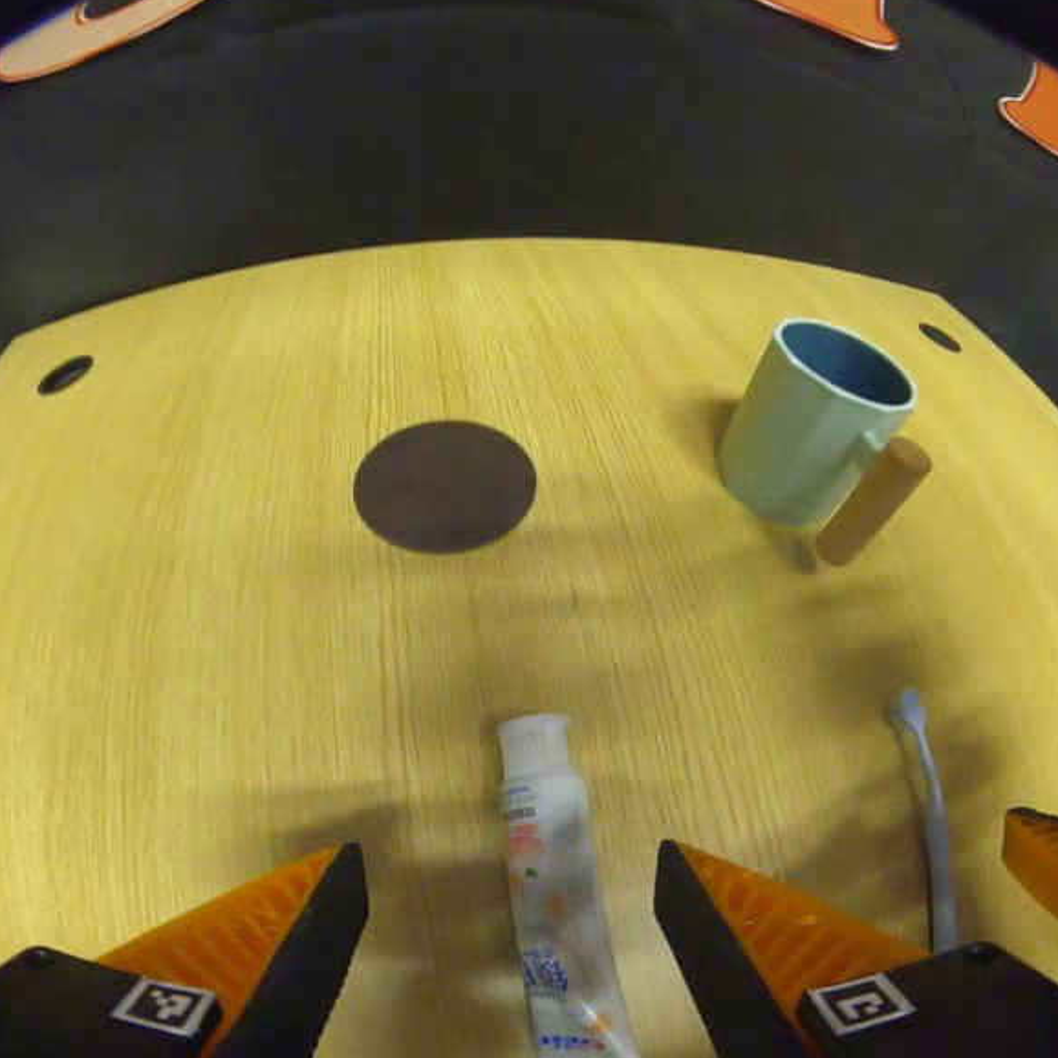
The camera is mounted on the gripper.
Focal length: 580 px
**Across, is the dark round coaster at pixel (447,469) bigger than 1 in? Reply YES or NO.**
YES

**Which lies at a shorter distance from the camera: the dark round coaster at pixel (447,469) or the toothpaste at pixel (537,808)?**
toothpaste

